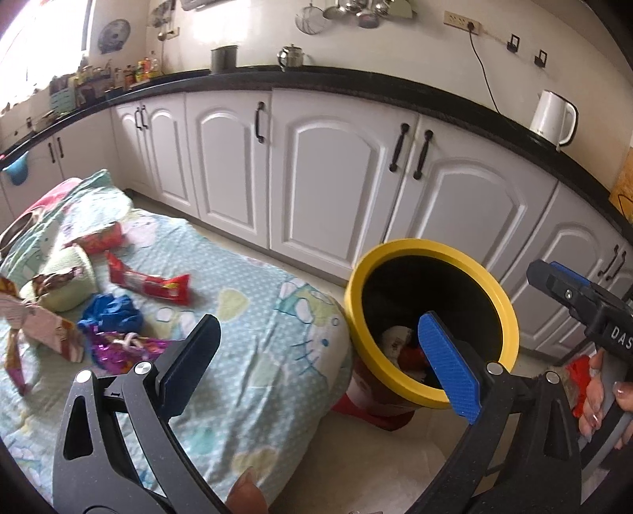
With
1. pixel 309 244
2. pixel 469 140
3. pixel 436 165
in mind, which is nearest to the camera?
pixel 469 140

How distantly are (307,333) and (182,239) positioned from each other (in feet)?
0.601

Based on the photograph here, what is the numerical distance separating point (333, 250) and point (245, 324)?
0.626 metres

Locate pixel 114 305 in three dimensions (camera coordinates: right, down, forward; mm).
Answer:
(-175, 46, 154)

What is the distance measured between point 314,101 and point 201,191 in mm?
629

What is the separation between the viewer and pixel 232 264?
24.2 centimetres

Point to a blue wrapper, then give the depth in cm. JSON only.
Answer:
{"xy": [110, 312], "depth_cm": 14.3}

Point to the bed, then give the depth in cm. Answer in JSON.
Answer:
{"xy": [257, 348], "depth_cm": 17.5}

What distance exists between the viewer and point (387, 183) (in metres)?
0.588

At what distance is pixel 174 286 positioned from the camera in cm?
19.7

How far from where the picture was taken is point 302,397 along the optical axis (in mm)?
154

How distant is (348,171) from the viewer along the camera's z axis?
61.5 centimetres

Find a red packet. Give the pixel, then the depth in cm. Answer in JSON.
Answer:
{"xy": [150, 282], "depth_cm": 19.1}

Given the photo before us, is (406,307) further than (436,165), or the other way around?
(436,165)

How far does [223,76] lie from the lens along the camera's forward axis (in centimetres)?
55.3

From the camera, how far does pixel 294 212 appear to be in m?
0.778

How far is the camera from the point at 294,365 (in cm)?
17.1

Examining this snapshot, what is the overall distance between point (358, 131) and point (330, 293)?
1.974ft

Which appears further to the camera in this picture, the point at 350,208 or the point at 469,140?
the point at 350,208

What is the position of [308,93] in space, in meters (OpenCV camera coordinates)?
(-0.019, -0.402, 0.524)
